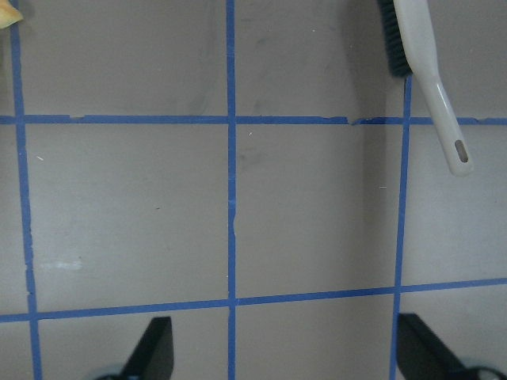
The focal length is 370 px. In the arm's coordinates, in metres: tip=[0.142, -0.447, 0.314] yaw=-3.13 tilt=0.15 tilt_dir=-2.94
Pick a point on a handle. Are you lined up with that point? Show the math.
Handle: pixel (453, 142)
Where the gripper would land: (230, 219)
Error right in the image ≈ 0.255 m
Error up in the image ≈ 0.092 m
Image right, in the arm's axes = (cos(yaw), sin(yaw)) = (cos(-3.13), sin(-3.13)) = (-1.000, -0.012)
Image up, in the arm's axes = (-sin(yaw), cos(yaw)) = (0.012, -1.000)
Move = error right × image right + error up × image up = 0.255 × (-1.000, -0.012) + 0.092 × (0.012, -1.000) = (-0.254, -0.095) m
Goal = tip + move = (0.142, -0.447) + (-0.254, -0.095) = (-0.112, -0.542) m
Distance to move = √((-0.254)² + (-0.095)²) = 0.271 m
Lined up (within 0.02 m)? 0.271 ≥ 0.02, so no
